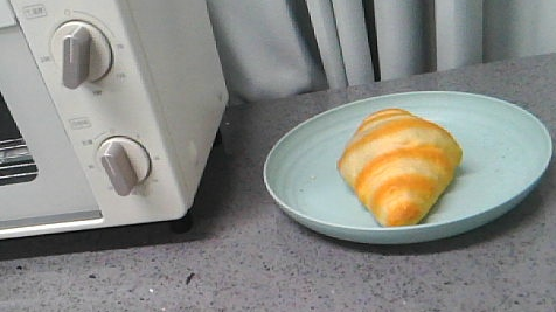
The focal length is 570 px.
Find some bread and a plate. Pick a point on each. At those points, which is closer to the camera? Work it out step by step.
Bread: pixel (398, 163), depth ≈ 37.7 cm
Plate: pixel (505, 141), depth ≈ 42.8 cm
Depths: 37.7 < 42.8
Closer to the camera: bread
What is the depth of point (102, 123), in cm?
36.7
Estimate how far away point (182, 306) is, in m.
0.364
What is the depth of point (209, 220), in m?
0.445
